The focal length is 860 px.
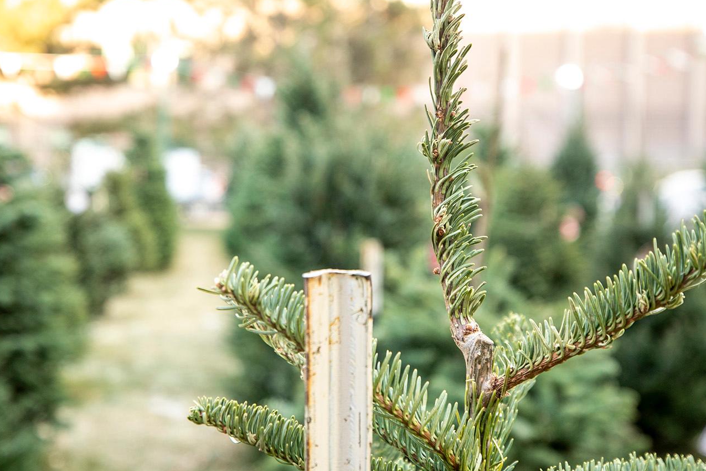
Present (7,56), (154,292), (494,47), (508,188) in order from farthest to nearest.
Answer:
(494,47) → (154,292) → (7,56) → (508,188)

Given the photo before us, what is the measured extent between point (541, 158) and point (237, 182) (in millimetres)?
18681

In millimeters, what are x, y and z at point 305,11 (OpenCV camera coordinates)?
(-1393, -6504, 24866)

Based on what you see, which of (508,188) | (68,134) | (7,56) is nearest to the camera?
(508,188)

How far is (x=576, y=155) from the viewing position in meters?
14.9

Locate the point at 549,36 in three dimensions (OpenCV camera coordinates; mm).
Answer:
(7536, -7678, 33758)

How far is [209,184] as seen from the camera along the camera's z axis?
29847 millimetres

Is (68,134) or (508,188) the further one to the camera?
(68,134)

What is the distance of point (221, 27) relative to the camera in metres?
24.9

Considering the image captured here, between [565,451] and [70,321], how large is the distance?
18.0 ft

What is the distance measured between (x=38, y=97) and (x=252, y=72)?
7539 mm

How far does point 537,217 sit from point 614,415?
6.07 m

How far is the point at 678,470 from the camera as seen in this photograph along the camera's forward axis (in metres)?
0.84

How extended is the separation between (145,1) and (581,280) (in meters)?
18.8

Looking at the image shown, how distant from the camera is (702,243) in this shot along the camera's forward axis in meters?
0.72

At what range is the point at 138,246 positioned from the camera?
15598 millimetres

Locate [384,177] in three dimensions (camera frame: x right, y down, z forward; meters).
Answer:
(0.21, -0.40, 5.84)

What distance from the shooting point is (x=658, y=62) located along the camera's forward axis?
21745 mm

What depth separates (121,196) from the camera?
1457cm

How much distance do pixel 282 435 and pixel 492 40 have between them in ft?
108

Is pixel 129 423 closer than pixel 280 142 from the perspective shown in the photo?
Yes

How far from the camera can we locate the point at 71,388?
8283 millimetres

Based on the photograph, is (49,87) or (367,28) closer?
(49,87)
